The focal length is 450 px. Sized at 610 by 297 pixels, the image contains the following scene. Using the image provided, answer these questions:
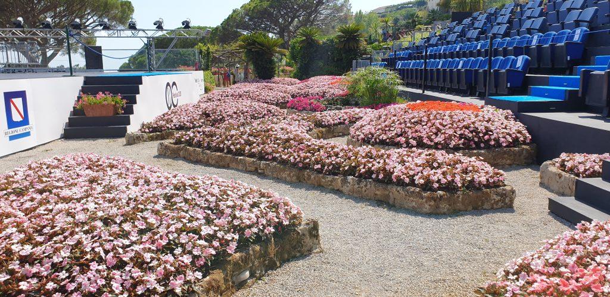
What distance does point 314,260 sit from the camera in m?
3.88

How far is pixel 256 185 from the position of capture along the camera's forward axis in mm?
6367

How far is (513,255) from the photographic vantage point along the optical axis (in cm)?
385

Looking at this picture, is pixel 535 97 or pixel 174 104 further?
pixel 174 104

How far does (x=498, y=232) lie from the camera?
4387 millimetres

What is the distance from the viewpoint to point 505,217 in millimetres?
4793

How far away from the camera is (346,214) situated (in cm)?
505

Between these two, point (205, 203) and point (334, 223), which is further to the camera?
point (334, 223)

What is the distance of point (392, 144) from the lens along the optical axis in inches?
301

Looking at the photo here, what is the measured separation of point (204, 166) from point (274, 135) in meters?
1.32

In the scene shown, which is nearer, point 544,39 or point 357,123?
point 357,123

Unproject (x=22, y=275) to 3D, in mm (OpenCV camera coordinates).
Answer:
(-1642, 737, 2619)

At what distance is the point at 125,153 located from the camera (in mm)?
9070

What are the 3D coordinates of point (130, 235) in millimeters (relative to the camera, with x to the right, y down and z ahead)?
(-1194, 598, 3084)

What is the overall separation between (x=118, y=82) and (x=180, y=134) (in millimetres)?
5220

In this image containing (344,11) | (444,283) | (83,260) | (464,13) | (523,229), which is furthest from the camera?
(344,11)

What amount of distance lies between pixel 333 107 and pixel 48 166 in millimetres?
9877

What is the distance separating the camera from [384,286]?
341 cm

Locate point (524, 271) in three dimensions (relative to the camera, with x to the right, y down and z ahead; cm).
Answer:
(148, 82, 303)

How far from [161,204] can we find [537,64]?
1030cm

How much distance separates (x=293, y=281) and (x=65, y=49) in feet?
81.7

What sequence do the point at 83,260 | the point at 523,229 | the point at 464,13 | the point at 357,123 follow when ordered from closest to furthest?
the point at 83,260 < the point at 523,229 < the point at 357,123 < the point at 464,13

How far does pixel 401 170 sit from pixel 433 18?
74.6 meters
